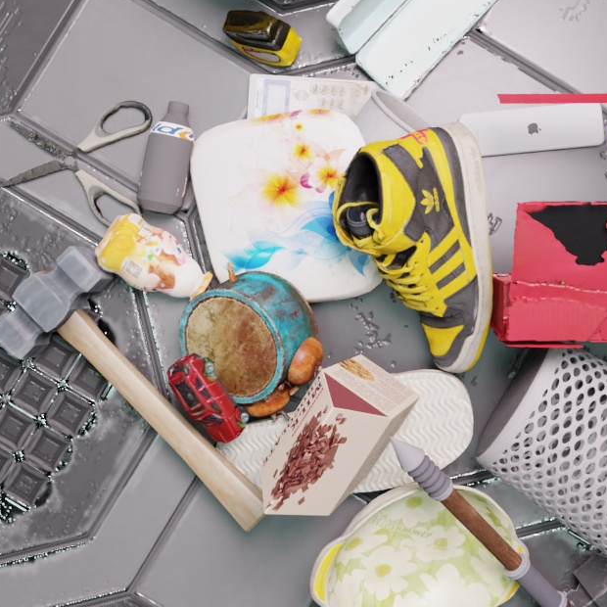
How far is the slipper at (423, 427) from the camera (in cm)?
88.6
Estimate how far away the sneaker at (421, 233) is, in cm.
81.0
